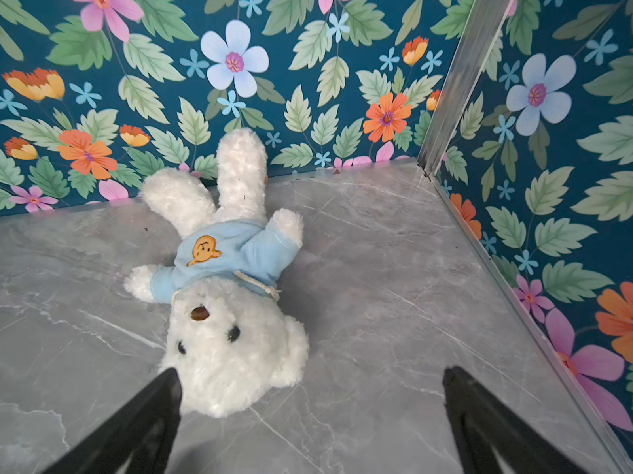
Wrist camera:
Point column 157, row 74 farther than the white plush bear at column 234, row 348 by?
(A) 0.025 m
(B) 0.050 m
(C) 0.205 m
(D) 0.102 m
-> D
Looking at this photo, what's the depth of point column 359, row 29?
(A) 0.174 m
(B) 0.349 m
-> B
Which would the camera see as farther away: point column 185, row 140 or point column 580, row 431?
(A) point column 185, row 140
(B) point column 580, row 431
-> A
